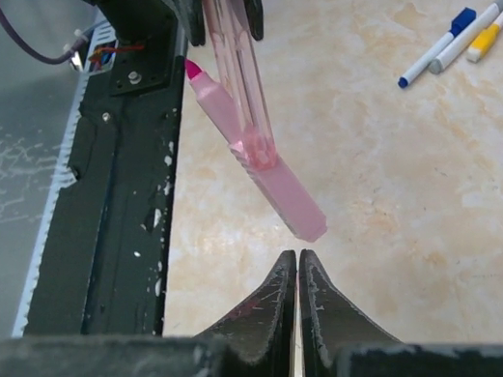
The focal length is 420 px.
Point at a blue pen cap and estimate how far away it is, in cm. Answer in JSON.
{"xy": [467, 15], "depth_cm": 38.5}
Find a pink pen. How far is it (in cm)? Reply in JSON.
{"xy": [283, 189], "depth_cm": 15.6}
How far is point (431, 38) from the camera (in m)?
0.40
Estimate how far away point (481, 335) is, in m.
0.27
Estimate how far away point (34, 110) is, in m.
0.47
